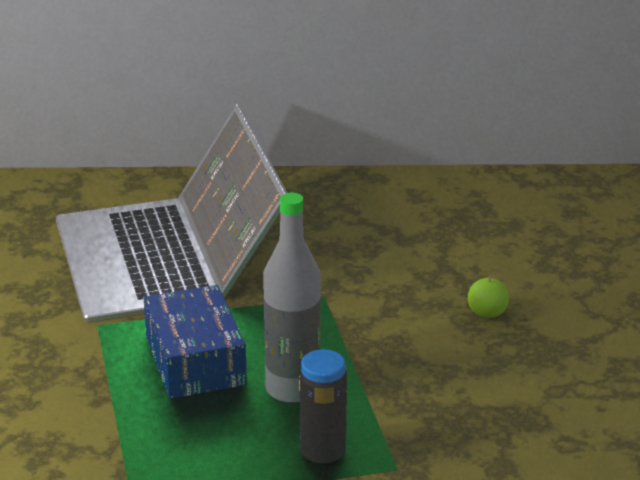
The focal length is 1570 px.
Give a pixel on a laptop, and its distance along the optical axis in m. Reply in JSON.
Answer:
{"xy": [176, 231], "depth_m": 2.518}

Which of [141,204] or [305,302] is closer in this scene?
[305,302]

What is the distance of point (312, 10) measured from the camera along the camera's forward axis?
2582 millimetres

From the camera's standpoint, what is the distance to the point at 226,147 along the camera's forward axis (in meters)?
2.527

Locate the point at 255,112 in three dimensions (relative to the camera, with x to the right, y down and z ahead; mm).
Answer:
(-110, -217, 2678)

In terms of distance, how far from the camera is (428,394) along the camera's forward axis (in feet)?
7.130

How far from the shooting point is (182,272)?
7.926 feet

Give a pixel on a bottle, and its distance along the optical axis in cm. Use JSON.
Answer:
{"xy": [290, 304], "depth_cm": 207.2}

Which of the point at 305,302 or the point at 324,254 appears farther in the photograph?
the point at 324,254

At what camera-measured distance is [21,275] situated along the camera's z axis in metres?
2.430

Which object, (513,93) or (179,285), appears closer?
(179,285)

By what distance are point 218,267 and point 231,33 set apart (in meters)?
0.435

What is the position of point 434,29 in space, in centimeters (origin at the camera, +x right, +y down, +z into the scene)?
(19.0, -34.9, 260.4)

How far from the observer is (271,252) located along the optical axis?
2489 mm

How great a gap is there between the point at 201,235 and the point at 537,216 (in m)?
0.556

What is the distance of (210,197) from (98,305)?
284 mm

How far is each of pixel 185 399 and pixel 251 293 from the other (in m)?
0.278

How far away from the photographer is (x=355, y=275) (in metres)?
2.433

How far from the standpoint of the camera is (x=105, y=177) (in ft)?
8.845
